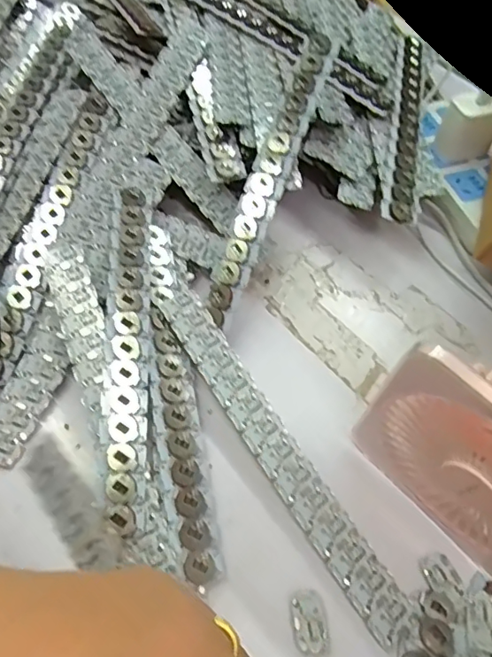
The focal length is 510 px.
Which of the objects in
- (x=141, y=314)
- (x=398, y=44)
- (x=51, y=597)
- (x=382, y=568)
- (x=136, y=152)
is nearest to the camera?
(x=51, y=597)

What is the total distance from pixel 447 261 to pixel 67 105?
0.347m

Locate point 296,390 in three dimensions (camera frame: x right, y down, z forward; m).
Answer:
(0.036, 0.044, 0.364)

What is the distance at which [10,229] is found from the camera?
0.392 metres

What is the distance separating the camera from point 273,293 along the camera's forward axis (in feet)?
1.363

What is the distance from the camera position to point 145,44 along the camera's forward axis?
467 mm

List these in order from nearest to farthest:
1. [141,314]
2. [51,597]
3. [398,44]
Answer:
1. [51,597]
2. [141,314]
3. [398,44]

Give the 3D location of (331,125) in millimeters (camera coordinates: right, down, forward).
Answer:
(72, -172, 434)

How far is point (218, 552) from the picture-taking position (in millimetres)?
309

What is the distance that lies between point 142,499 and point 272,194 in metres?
0.232

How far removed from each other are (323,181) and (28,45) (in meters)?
0.299

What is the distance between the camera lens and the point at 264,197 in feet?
1.253

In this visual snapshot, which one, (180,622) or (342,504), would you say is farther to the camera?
(342,504)

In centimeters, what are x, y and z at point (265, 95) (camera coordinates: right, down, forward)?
(1.7, -19.9, 43.6)

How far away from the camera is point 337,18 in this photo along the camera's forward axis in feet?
1.698

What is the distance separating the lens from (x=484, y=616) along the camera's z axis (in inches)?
11.75

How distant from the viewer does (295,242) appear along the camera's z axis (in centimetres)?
43.8

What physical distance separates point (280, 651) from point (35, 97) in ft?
1.474

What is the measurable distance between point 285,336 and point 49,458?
0.185m

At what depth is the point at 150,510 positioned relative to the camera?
0.311 m

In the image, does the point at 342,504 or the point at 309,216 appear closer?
the point at 342,504

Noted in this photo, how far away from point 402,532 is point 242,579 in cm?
10.5
